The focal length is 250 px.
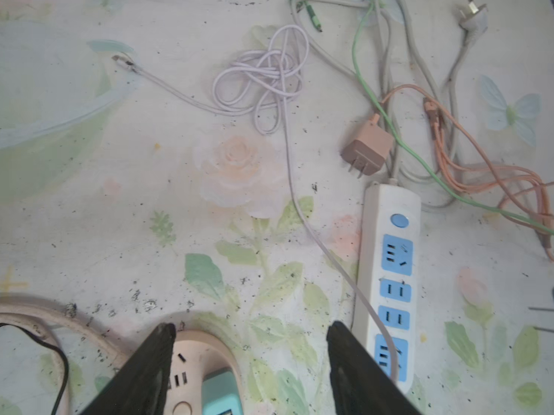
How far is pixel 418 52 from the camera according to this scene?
0.37m

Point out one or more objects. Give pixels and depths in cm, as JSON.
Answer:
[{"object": "blue-green adapter", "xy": [222, 399], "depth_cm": 17.1}, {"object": "round pink socket", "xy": [197, 352], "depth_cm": 21.1}]

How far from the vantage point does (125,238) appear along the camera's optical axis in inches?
9.33

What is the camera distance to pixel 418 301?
0.997 feet

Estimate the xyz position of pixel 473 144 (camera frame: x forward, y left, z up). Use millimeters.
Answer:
(344, -247, 76)

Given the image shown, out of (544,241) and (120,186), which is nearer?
(120,186)

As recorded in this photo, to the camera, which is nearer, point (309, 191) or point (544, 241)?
point (309, 191)

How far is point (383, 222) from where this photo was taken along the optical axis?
0.907 ft

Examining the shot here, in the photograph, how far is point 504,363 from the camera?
0.32 m

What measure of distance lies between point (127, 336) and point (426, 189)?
364 millimetres

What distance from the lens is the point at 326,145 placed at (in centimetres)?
31.1

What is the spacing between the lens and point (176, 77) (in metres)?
0.28

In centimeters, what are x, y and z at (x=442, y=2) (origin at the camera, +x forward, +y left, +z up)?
(40.7, -25.5, 29.9)

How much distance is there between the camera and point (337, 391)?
9.5 cm

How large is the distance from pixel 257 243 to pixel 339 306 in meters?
0.11

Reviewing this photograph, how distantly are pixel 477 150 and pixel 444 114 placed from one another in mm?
58

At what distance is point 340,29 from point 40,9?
0.37m

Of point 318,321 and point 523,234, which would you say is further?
point 523,234
